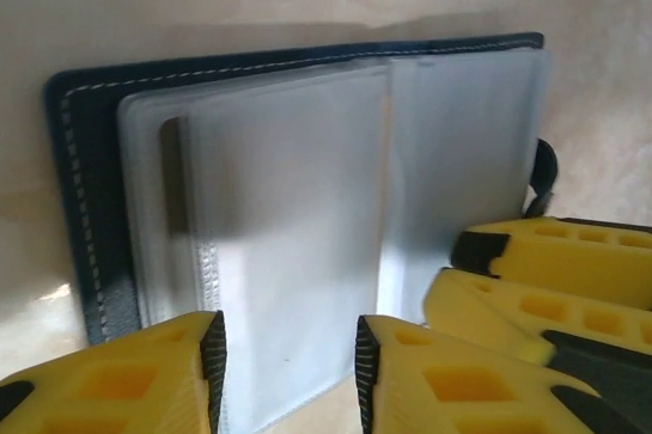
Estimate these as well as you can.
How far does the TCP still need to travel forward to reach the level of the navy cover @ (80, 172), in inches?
0.5
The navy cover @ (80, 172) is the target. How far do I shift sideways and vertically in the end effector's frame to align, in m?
left 0.042, up 0.030
